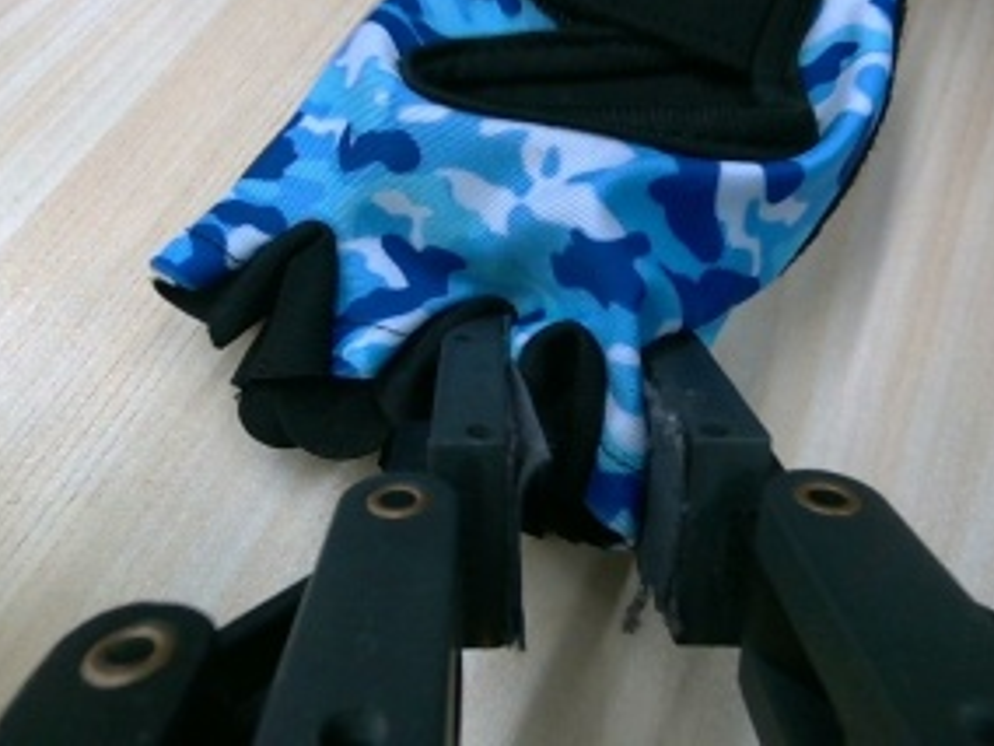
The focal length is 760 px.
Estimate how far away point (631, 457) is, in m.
0.083
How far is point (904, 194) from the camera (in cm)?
12.8
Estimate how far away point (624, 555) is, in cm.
10.6
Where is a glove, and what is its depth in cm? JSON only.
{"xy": [568, 148], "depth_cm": 8.4}
